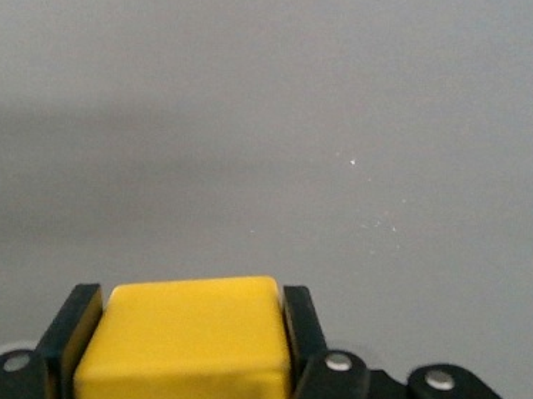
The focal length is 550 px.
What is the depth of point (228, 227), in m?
0.573
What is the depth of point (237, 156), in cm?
55.1
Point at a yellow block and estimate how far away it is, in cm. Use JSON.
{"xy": [181, 381], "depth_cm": 11.8}
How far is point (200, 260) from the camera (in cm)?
58.5
